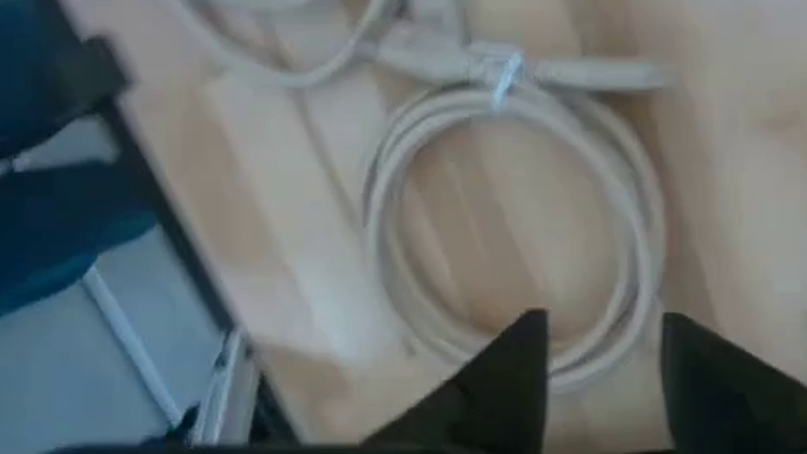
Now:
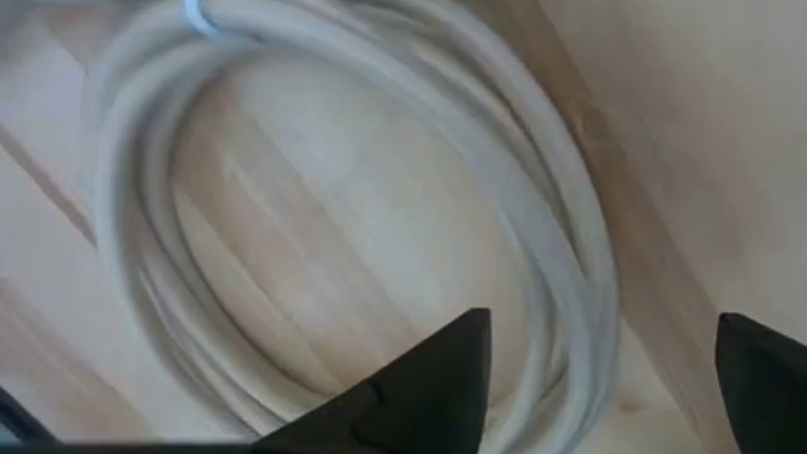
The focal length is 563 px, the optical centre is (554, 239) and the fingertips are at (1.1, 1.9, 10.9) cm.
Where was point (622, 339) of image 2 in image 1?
[656, 307]
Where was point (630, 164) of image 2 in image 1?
[685, 222]
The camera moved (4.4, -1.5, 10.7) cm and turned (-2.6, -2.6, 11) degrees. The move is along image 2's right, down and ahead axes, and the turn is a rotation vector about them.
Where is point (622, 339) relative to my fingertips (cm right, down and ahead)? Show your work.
Match in image 1: (656, 307)
Lens distortion: small
Without the rotation = (656, 307) rotated by (2.6, 2.6, -11) degrees = (691, 259)
Shift in y = 259 - 339 = -80 px
Pixels from centre = 259 - 239 = 20 px
Depth = (focal length × move down - pixels from centre × move ahead) / shift = (563 × (-1.5) - 20 × 10.7) / (-80) = (-844.5 - 214) / (-80) = -1058.5 / (-80) = 13.2 cm
Right of the camera = (x - centre x) × depth / focal length = (622 - 554) × 13.2 / 563 = 1.6 cm
Down from the camera = (y - centre y) × depth / focal length = (339 - 239) × 13.2 / 563 = 2.3 cm
Offset = (right, down, depth) - fingertips = (1.6, 2.3, 13.2) - (1.1, 1.9, 10.9) = (0.5, 0.4, 2.3) cm
Between the fingers? no
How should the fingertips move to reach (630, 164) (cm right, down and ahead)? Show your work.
Match in image 1: (685, 222)
Lens distortion: small
Without the rotation = (685, 222) rotated by (2.6, 2.6, -11) degrees = (704, 169)
Shift in x = 704 - 630 = 74 px
Pixels from centre = 704 - 554 = 150 px
Depth = (focal length × move right - pixels from centre × move ahead) / shift = (563 × 4.4 - 150 × 10.7) / 74 = (2477.2 - 1605) / 74 = 872.2 / 74 = 11.8 cm
Right of the camera = (x - centre x) × depth / focal length = (630 - 554) × 11.8 / 563 = 1.6 cm
Down from the camera = (y - centre y) × depth / focal length = (164 - 239) × 11.8 / 563 = -1.6 cm
Offset = (right, down, depth) - fingertips = (1.6, -1.6, 11.8) - (1.1, 1.9, 10.9) = (0.5, -3.5, 0.9) cm
Between the fingers? no
